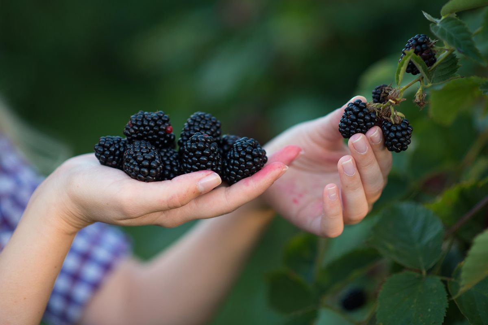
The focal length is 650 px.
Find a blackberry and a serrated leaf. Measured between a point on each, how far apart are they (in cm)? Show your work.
Blackberry: pixel (151, 129), depth ≈ 42.3 cm
Serrated leaf: pixel (408, 235), depth ≈ 40.6 cm
Offset in the image plane ≈ 17.6 cm
Depth offset = 42.3 - 40.6 = 1.7 cm
Straight-line distance = sqrt(offset in the image plane^2 + depth offset^2) = sqrt(17.6^2 + 1.7^2) = 17.7 cm
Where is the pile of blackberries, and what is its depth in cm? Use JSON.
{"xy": [190, 154], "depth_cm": 39.9}
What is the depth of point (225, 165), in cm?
41.4
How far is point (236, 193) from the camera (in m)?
0.378
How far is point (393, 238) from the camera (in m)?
0.407
